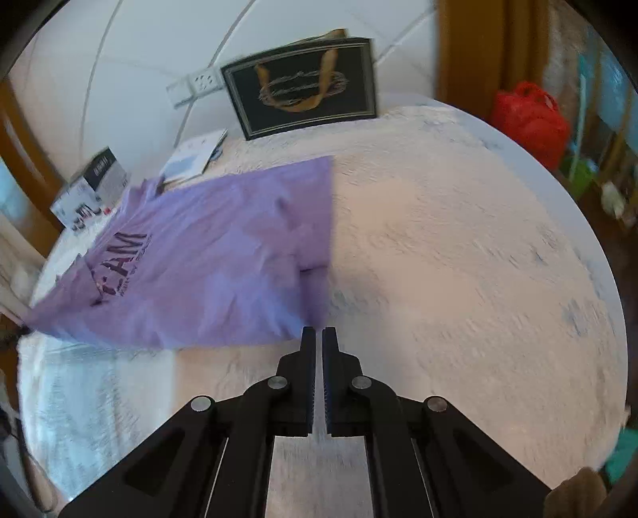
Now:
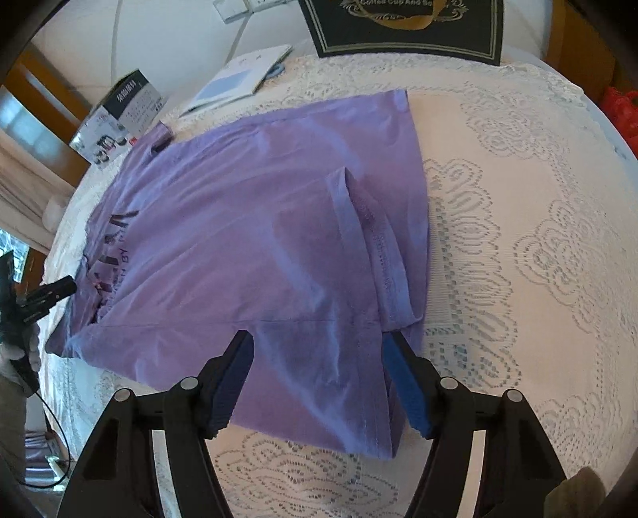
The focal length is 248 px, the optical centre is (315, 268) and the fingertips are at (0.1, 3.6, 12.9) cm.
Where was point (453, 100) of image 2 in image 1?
[348, 154]
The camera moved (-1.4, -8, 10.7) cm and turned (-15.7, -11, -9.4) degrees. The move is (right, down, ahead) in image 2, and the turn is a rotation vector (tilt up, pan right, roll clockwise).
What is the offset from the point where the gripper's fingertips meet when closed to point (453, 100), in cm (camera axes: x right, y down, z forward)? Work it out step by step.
Same point in image 1: (348, 154)
Lens distortion: too large to triangulate
Depth ≈ 18.4 cm
Right of the camera ≈ 14.4 cm
Down from the camera ≈ -17.6 cm
Offset = (right, down, depth) − fingertips = (14.4, -17.6, 18.4) − (0.1, 3.6, 12.9) = (14.3, -21.2, 5.5) cm
Would the fingertips close on that exact spot? no
